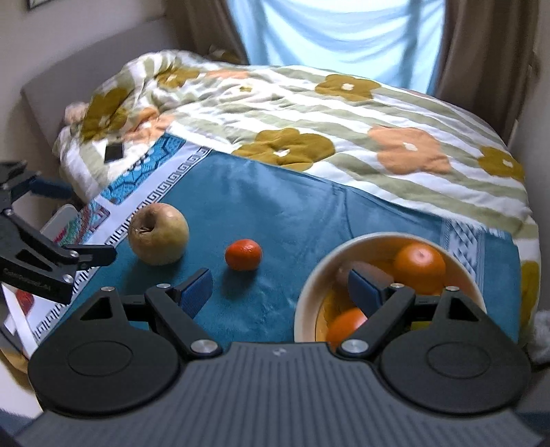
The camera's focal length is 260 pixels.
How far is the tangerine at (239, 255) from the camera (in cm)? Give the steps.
Actual size: about 4.0 cm
Endpoints: (224, 255), (262, 255)
Size in pixels = 262 - 224 = 38 px
Depth = focal length * actual size / size in pixels = 260 * 4.0 / 38 = 27.4 cm
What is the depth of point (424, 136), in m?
0.765
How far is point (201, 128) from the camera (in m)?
0.888
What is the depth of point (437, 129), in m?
0.793
